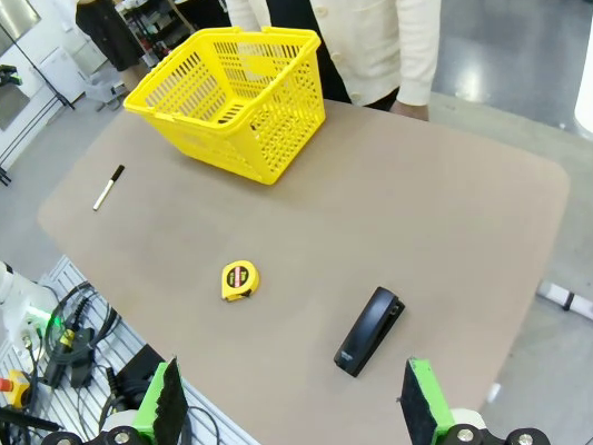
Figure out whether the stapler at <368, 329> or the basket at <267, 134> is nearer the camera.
The stapler.
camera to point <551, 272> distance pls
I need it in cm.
133.1 cm.
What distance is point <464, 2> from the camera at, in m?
2.501 m.
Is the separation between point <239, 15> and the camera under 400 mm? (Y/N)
N.
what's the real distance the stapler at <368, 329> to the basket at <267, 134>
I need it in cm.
34.9 cm.
